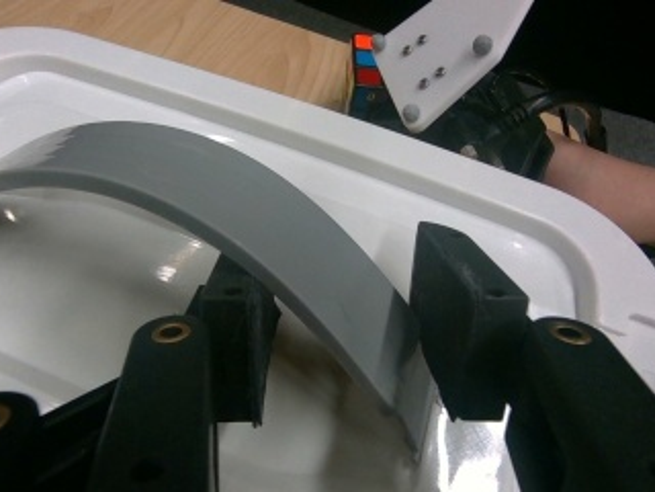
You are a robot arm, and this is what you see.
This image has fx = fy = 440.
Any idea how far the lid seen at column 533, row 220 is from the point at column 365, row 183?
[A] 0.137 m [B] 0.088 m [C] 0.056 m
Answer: C
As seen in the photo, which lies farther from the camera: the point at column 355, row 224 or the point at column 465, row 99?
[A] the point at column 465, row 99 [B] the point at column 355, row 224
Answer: A
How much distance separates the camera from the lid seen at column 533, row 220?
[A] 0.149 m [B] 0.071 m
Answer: A
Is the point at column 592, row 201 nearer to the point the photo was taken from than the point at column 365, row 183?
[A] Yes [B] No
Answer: B
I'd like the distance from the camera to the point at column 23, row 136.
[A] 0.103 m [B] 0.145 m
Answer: B
